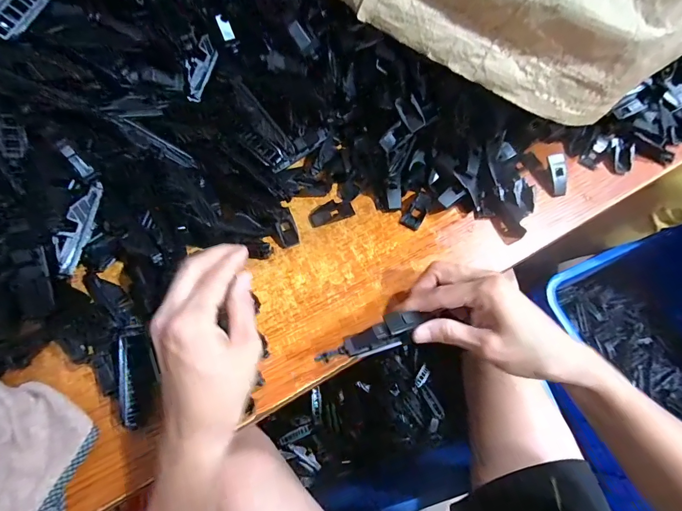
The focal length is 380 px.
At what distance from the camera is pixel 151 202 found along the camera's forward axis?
315 millimetres

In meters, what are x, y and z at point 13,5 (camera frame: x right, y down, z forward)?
(-0.241, -0.185, 0.278)

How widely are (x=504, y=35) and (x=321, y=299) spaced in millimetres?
263

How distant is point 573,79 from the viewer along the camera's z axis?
312mm

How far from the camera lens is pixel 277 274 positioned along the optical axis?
346 millimetres

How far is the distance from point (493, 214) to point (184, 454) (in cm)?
32.3

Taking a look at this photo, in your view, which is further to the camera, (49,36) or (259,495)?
(259,495)

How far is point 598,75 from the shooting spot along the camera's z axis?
12.17 inches

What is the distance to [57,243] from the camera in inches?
11.80

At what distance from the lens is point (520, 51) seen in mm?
308

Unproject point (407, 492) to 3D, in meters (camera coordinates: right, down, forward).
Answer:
(0.126, 0.448, 0.712)

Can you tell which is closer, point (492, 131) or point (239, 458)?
point (492, 131)

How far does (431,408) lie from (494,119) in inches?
24.09

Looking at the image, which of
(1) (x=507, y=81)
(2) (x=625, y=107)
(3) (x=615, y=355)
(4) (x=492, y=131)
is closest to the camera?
(1) (x=507, y=81)

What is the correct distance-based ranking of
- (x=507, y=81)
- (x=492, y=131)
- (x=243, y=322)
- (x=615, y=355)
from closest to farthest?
(x=243, y=322) < (x=507, y=81) < (x=492, y=131) < (x=615, y=355)

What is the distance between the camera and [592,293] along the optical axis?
2.858 feet

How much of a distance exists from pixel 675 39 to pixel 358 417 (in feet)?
2.379

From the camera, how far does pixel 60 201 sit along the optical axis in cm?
31.1

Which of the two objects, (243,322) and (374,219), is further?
(374,219)

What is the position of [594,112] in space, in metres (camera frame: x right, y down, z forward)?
(0.230, -0.130, 0.343)

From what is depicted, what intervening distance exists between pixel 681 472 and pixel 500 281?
0.577 feet

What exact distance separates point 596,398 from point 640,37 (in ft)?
0.872

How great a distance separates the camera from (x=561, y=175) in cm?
37.7
